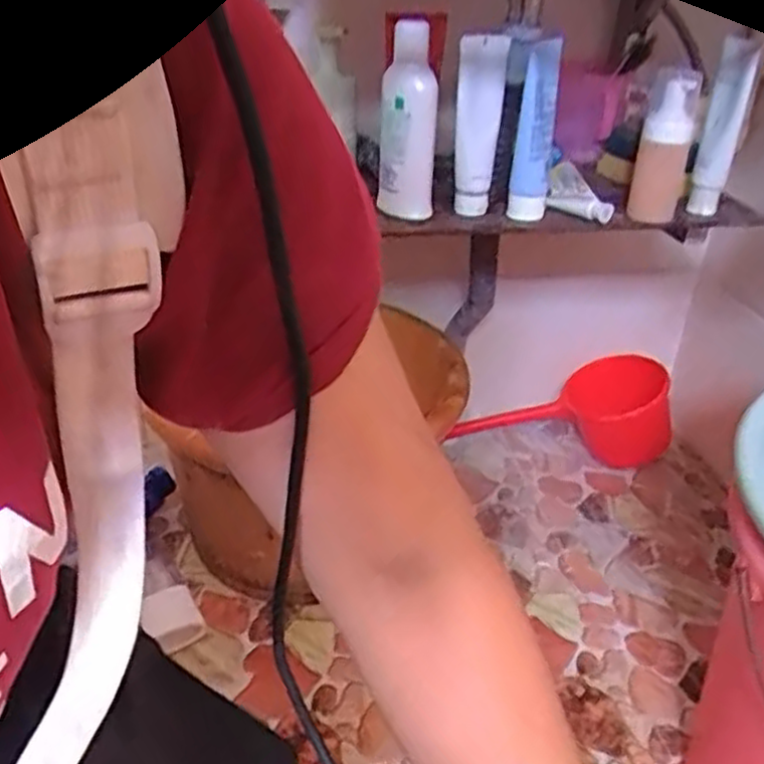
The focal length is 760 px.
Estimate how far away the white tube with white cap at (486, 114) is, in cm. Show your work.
Opposite edges: (485, 33), (472, 217)
Actual size ≈ 17.9 cm
Size in pixels = sqrt((485 - 472)^2 + (217 - 33)^2) = 184 px
Distance = focal length * actual size / size in pixels = 760 * 17.9 / 184 = 73.9 cm
